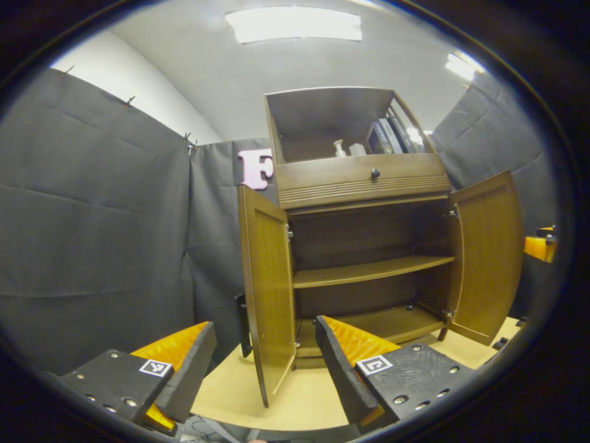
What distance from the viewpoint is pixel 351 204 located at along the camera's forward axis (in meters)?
0.642

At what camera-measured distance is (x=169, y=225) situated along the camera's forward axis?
1126mm

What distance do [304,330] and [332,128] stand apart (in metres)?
1.306

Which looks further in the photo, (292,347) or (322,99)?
(322,99)

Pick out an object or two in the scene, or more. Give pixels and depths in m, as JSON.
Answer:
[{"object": "brown wooden shoe cabinet", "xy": [361, 178], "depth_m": 0.645}]

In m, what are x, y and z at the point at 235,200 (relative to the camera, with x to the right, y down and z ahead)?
(-0.443, -0.182, 1.409)

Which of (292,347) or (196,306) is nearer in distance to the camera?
(292,347)

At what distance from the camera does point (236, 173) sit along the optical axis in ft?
4.850

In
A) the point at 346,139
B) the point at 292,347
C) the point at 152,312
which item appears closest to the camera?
the point at 292,347

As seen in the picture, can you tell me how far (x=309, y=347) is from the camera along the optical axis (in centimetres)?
58.3

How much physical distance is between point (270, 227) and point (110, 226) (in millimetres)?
891

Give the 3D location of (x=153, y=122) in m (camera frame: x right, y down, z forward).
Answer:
(-1.131, -0.974, 1.128)

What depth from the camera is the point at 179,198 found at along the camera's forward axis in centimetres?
130.4

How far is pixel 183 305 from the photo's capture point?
1018 mm

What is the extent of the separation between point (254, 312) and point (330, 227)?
75.9 centimetres

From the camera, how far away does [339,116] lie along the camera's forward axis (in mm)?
1046

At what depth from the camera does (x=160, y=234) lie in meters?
1.028

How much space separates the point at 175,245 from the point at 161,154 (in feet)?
2.679
